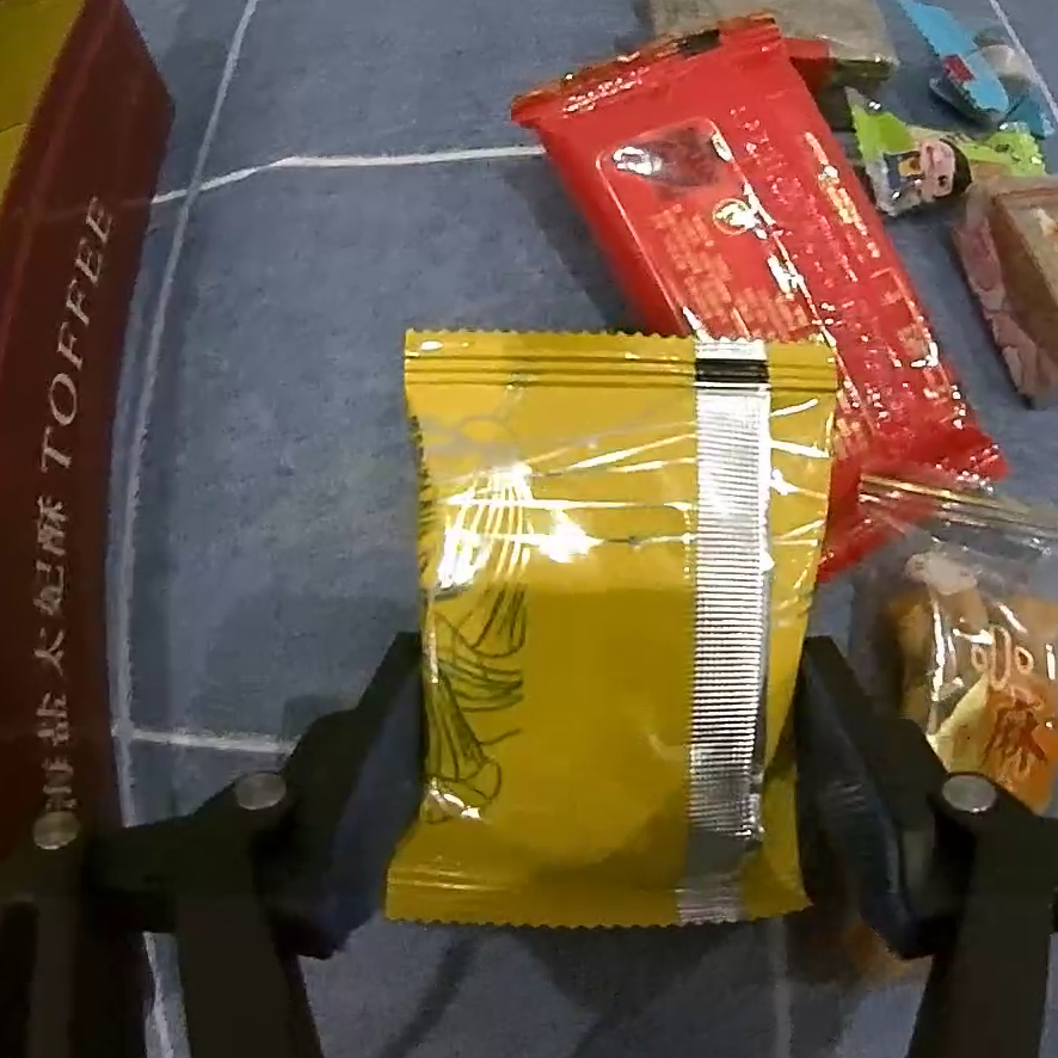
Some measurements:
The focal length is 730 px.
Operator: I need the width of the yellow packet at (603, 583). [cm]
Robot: Approximately 5.7cm.
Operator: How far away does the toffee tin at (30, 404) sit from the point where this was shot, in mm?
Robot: It's roughly 99mm from the lens.
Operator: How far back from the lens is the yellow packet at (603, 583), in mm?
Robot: Its depth is about 103mm.
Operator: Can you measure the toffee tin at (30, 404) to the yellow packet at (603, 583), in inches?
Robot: ~4.1in
